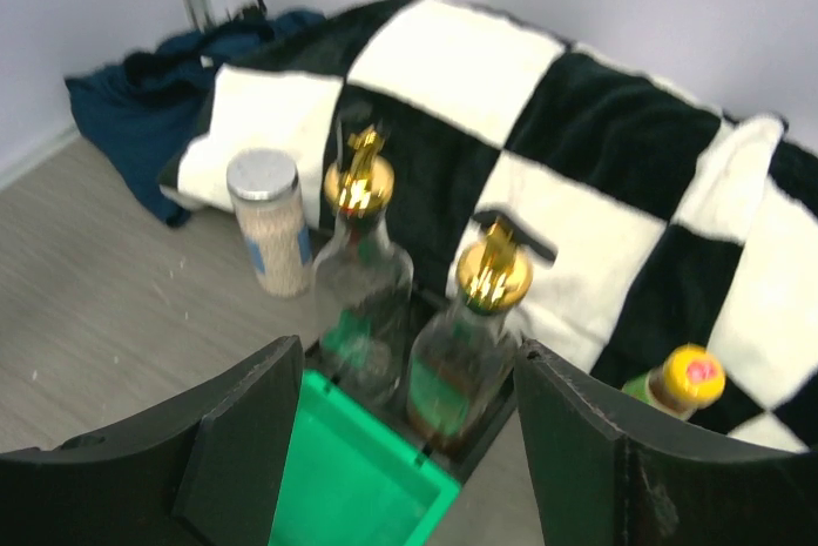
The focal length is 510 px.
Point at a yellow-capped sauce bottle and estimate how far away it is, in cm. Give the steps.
Pixel: (681, 386)
Edges: (662, 364), (694, 411)
Apparent size = √((694 - 662)² + (411 - 364)²) = 57 px
Actual size ≈ 3.4 cm
Distance = focal length × actual size / apparent size = 510 × 3.4 / 57 = 30.4 cm
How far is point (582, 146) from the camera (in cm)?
39.1
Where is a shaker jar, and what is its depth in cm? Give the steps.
Pixel: (263, 179)
Edges: (241, 228), (303, 217)
Apparent size = √((303 - 241)² + (228 - 217)²) = 63 px
Actual size ≈ 5.4 cm
Distance = focal length × actual size / apparent size = 510 × 5.4 / 63 = 43.7 cm
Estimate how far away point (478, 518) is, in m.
0.420
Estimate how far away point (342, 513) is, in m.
0.413
